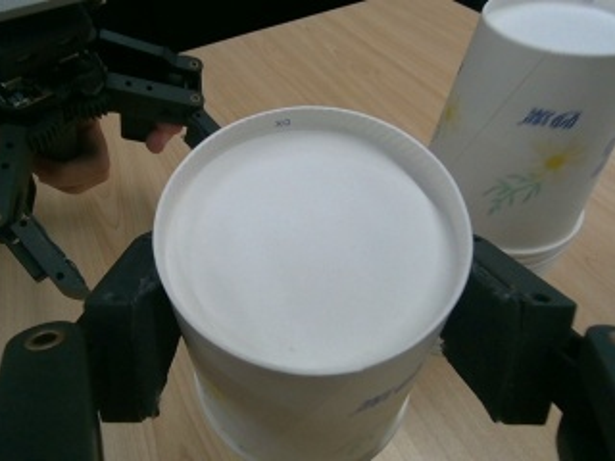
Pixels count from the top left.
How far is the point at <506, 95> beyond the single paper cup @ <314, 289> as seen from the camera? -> Depth-wise, the point at <506, 95> exceeds the single paper cup @ <314, 289> by 7.4 centimetres.
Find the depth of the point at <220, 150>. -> The camera is separated from the point at <220, 150> by 8.6 centimetres.
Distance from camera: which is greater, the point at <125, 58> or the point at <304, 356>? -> Between the point at <304, 356> and the point at <125, 58>, the one that lies farther from the camera is the point at <125, 58>.
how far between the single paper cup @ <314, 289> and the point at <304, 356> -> The distance from the single paper cup @ <314, 289> to the point at <304, 356> is 1.2 centimetres.
